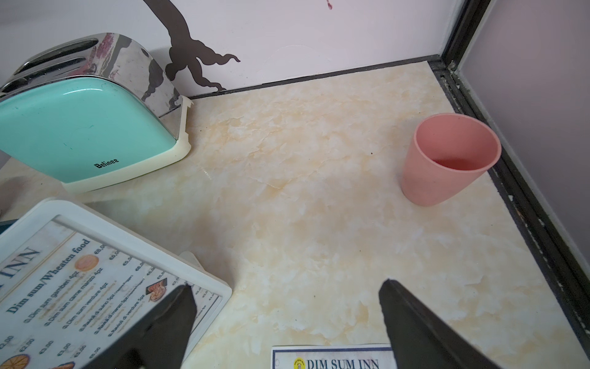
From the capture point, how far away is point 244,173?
1.284 ft

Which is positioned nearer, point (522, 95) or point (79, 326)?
point (79, 326)

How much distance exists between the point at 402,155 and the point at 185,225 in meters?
0.389

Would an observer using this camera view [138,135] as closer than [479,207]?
No

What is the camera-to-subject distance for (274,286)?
284 mm

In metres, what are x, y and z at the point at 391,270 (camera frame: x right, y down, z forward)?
(0.134, 0.112, 0.266)

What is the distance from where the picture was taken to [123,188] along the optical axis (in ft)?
1.427

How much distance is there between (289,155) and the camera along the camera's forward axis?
393mm

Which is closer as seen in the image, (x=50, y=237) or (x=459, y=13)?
(x=50, y=237)

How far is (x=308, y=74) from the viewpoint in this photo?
0.532 m

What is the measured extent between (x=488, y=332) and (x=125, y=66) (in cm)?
59.7

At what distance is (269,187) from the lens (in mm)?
366

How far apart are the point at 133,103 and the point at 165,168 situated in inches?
5.59

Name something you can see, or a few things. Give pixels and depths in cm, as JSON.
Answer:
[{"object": "loaded menu", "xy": [79, 287], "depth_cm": 16.4}]

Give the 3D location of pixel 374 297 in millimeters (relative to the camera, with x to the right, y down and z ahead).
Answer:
(108, 138, 255)

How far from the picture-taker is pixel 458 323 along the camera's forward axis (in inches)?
8.98

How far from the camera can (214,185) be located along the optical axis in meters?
0.392

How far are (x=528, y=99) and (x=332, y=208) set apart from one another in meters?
0.344
